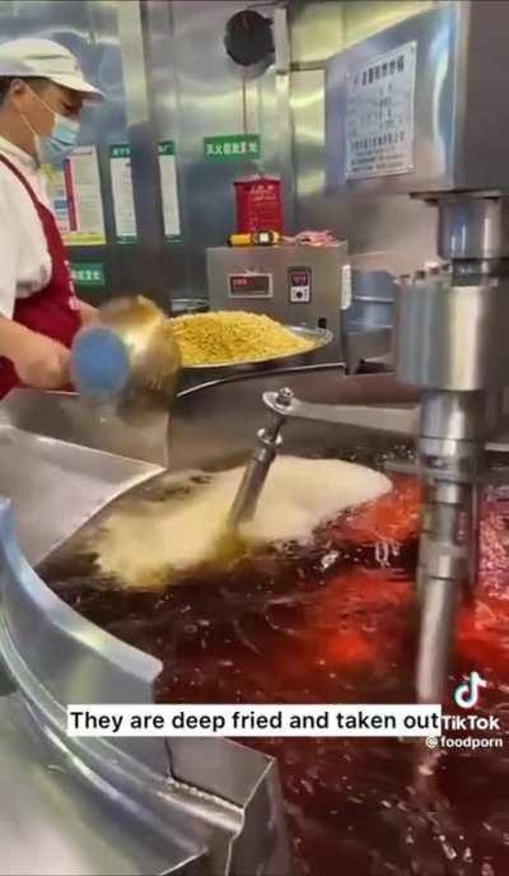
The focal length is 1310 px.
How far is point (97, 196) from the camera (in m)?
2.558
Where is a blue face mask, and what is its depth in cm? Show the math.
Position in the image: (56, 138)
Opposite edges: (34, 92), (56, 163)
Apparent size = sqrt((56 - 34)^2 + (163 - 92)^2) = 74 px
Physical size: about 14.0 cm
Depth = focal length * physical size / apparent size = 1310 * 14.0 / 74 = 247.8 cm
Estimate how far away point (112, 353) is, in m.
2.288
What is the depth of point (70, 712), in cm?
227.6
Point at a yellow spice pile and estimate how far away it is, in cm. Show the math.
Position in the image: (233, 338)
Opposite edges: (176, 336), (312, 341)
Apparent size = sqrt((312 - 176)^2 + (341 - 336)^2) = 136 px
Physical size: about 28.8 cm
Depth = focal length * physical size / apparent size = 1310 * 28.8 / 136 = 277.4 cm
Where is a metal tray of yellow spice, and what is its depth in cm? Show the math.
Position in the image: (266, 362)
Opposite edges: (185, 374), (332, 336)
Apparent size = sqrt((332 - 185)^2 + (374 - 336)^2) = 152 px
Physical size: about 32.9 cm
Depth = focal length * physical size / apparent size = 1310 * 32.9 / 152 = 283.5 cm
